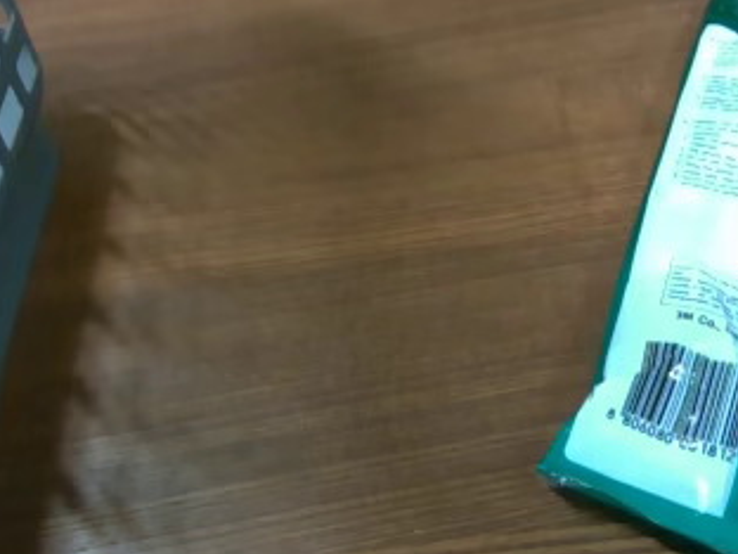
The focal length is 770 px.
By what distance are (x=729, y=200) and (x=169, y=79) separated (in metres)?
0.282

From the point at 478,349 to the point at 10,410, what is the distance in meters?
0.170

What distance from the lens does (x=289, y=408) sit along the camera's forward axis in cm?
26.7

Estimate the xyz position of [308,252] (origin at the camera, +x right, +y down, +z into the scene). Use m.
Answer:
(-0.023, -0.010, 0.315)

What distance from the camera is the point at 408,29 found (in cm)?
41.0

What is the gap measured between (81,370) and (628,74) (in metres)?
0.270

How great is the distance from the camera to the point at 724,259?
0.833ft

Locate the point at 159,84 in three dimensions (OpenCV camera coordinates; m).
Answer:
(-0.104, -0.097, 0.412)

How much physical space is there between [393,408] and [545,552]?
7.1 cm

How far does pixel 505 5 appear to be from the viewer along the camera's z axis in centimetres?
41.1

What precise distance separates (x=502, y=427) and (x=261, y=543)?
8.4 cm

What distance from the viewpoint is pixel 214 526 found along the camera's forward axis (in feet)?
0.796

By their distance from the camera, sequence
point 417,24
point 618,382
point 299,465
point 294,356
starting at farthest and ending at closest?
point 417,24, point 294,356, point 299,465, point 618,382

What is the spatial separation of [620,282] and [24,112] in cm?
24.5

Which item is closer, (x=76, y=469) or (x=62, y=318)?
(x=76, y=469)

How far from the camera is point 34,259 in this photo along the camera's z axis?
338 millimetres

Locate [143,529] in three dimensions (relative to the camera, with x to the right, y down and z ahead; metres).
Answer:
(-0.071, 0.080, 0.247)

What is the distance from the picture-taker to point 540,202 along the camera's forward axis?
12.26 inches

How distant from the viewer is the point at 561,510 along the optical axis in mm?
225

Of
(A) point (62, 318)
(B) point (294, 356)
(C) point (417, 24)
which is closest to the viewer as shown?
(B) point (294, 356)

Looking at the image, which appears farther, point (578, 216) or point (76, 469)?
point (578, 216)

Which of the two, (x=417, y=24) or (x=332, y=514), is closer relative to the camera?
(x=332, y=514)

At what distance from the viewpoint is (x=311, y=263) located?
0.310 m
